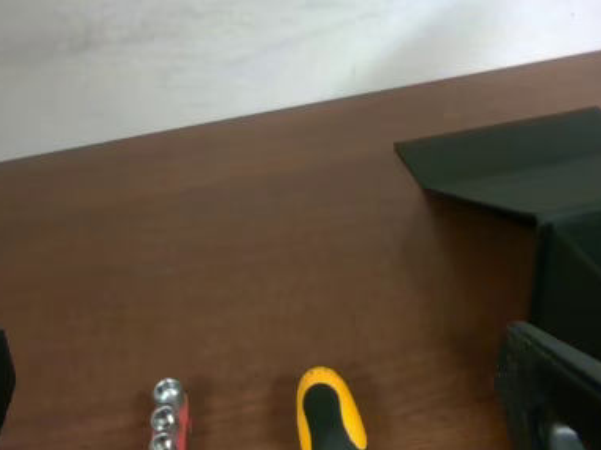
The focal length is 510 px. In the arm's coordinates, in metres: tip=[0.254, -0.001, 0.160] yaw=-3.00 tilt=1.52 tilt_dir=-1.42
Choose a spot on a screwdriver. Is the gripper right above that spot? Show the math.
Screwdriver: at (329, 424)
Spot straight below the gripper: below the picture
Error right in the picture ≈ 0.011 m
Error up in the picture ≈ 0.079 m
Picture right, in the arm's axes = (cos(yaw), sin(yaw)) = (cos(-3.00), sin(-3.00)) = (-0.990, -0.141)
Picture up, in the arm's axes = (-sin(yaw), cos(yaw)) = (0.141, -0.990)
Move = error right × picture right + error up × picture up = 0.011 × (-0.990, -0.141) + 0.079 × (0.141, -0.990) = (0.000, -0.080) m
New position = tip + move = (0.254, -0.001) + (0.000, -0.080) = (0.254, -0.081) m
Length of the move = √(0.000² + (-0.080)²) = 0.080 m
Lined up (within 0.02 m)? 0.080 ≥ 0.02, so no
